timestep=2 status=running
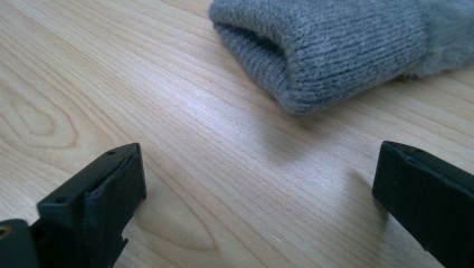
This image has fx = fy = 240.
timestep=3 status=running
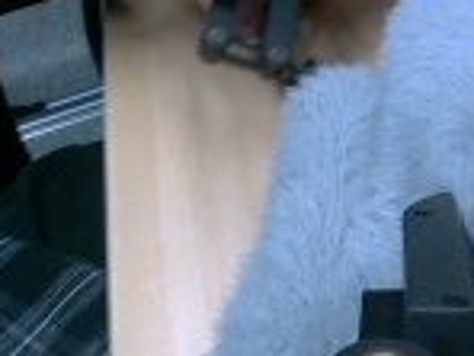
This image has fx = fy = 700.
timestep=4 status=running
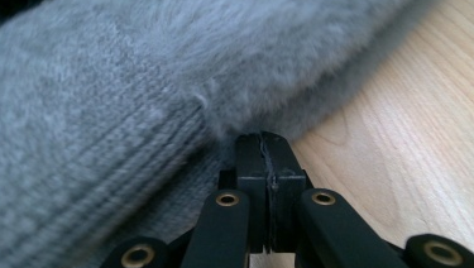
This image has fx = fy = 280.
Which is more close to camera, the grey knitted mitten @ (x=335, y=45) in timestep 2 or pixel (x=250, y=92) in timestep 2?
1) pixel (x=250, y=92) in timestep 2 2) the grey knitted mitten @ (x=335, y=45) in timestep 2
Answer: 2
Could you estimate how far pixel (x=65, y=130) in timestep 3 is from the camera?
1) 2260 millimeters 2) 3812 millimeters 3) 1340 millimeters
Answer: 3
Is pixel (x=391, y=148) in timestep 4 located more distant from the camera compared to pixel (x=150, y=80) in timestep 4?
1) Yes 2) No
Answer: 1
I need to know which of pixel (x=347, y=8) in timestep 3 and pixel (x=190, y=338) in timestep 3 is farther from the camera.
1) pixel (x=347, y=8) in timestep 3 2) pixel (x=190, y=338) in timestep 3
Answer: 1
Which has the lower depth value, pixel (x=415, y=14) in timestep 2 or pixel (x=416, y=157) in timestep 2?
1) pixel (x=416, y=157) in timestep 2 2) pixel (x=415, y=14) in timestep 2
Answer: 1
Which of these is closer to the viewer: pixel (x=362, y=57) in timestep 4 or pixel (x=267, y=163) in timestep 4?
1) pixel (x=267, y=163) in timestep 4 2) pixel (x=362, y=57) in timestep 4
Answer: 1
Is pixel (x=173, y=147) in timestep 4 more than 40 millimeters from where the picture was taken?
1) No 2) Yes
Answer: 2
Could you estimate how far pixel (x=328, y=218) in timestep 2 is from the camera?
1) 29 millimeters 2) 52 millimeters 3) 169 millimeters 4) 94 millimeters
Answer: 4
